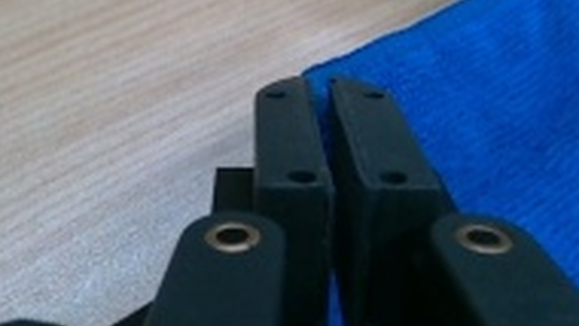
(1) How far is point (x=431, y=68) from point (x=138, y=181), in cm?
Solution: 6.5 cm
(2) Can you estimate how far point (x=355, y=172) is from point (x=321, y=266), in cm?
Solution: 1.2 cm
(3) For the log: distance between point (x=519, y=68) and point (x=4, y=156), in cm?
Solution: 11.0 cm
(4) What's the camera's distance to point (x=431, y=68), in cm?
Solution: 14.1 cm
